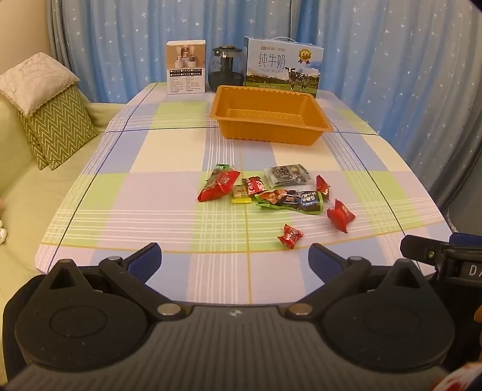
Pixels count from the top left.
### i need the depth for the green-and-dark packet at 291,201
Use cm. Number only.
35.0

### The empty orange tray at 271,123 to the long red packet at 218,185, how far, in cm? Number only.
19.4

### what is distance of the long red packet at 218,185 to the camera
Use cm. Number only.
34.0

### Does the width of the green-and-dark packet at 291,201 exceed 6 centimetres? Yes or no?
no

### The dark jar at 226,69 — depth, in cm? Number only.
70.1

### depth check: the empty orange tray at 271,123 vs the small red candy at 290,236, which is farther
empty orange tray

